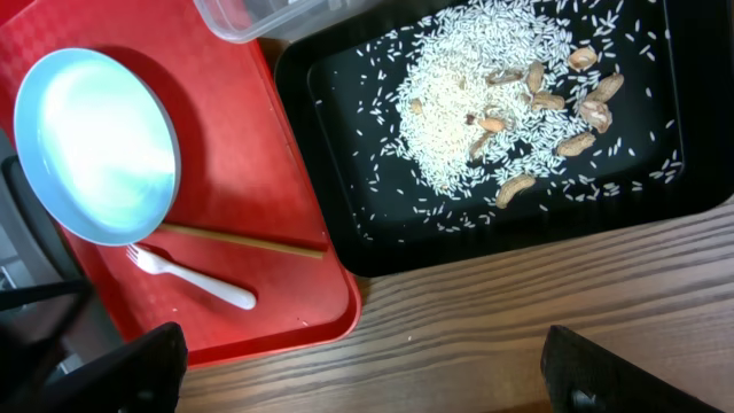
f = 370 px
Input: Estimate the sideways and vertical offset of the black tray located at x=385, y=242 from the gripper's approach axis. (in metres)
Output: Right by 0.018 m and down by 0.095 m
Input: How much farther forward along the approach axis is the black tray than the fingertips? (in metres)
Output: 0.215 m
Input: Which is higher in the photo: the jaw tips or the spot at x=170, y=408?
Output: The jaw tips
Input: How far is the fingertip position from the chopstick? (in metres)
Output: 0.292 m
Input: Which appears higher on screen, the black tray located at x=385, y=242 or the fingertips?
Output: The black tray located at x=385, y=242
